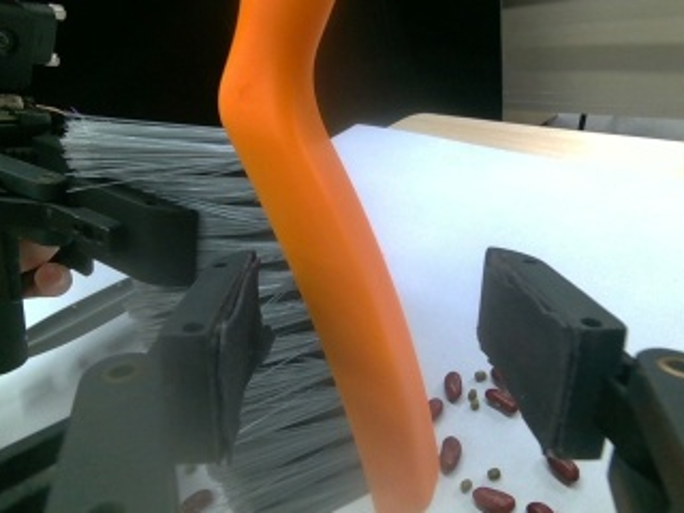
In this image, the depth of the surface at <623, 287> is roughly 26.3 centimetres.
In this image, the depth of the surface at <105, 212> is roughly 12.8 centimetres.
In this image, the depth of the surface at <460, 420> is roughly 21.9 centimetres.
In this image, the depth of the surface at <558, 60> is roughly 139.9 centimetres.
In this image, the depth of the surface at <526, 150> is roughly 47.0 centimetres.
